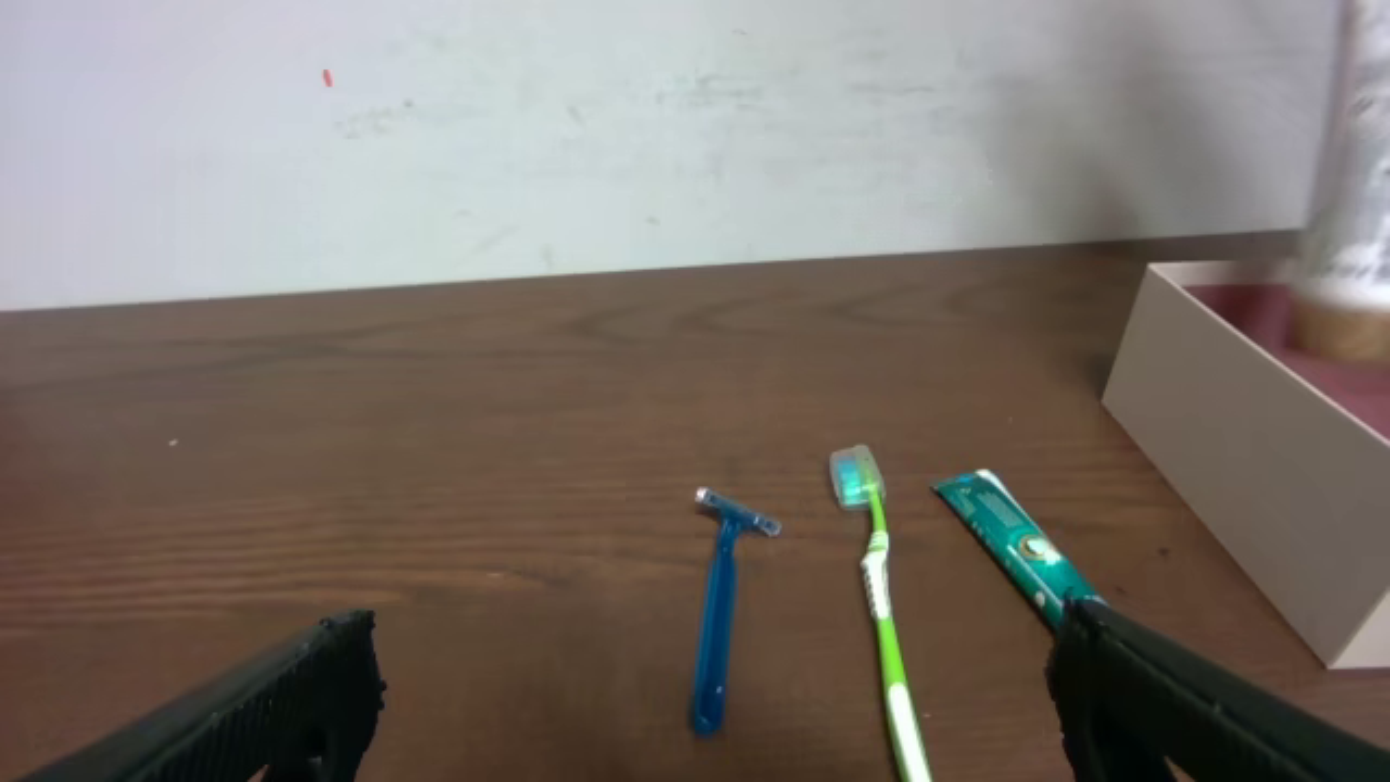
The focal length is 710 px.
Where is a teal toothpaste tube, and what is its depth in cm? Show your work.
Position in the image: (1050, 583)
Edge pixels: (996, 559), (1038, 524)
Size in pixels = √((1038 − 996)² + (559 − 524)²) = 55 px
True size ≈ 2.5 cm
Distance from the camera = focal length × true size / size in pixels = 710 × 2.5 / 55 = 32.3 cm
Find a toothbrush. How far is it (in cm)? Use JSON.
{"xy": [856, 478], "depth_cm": 35.8}
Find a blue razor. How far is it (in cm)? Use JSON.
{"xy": [741, 520], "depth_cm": 34.9}
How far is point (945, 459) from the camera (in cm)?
39.0
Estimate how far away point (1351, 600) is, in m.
0.260
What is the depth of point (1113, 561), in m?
0.325
